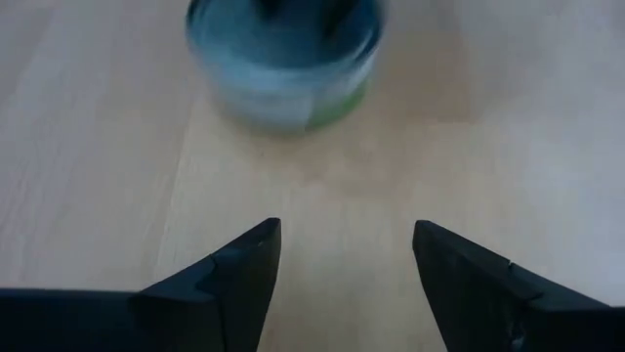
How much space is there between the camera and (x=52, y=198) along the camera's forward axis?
0.137m

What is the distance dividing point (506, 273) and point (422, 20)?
0.170 metres

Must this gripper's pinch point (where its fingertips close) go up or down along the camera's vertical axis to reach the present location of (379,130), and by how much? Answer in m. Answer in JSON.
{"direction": "up", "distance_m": 0.043}

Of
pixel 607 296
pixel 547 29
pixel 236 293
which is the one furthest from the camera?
pixel 547 29

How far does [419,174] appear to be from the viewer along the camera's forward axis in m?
0.144

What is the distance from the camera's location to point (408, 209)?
0.448 feet

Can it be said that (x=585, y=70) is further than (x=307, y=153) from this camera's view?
Yes

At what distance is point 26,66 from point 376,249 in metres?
0.206

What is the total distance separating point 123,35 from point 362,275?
0.610ft

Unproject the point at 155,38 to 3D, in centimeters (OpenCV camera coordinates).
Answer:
(-9.2, -8.1, 18.1)

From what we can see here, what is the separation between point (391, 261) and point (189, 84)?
0.133 meters

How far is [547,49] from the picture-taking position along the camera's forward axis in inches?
7.09

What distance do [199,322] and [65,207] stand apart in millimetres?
124

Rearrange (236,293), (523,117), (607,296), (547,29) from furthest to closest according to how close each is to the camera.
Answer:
(547,29) → (523,117) → (607,296) → (236,293)

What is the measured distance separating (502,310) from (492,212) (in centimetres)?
8.4

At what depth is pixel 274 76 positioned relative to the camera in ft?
0.452

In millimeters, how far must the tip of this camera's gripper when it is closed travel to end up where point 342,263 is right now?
22

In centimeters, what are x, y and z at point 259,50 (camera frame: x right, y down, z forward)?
(-2.5, -5.8, 14.2)

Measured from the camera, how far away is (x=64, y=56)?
0.570 feet

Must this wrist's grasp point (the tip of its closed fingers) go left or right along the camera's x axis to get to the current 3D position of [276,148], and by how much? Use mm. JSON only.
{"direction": "left", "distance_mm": 28}

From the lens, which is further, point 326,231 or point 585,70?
point 585,70

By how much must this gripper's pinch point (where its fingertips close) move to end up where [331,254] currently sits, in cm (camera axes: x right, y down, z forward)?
(-0.4, 1.1, 1.8)

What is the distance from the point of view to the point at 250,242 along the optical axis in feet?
0.274

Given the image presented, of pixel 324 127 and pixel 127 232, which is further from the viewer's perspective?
pixel 324 127

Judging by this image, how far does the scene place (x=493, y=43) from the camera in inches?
7.15

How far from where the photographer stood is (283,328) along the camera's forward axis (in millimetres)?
116

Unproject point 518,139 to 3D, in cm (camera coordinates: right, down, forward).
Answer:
(9.9, -2.0, 15.3)
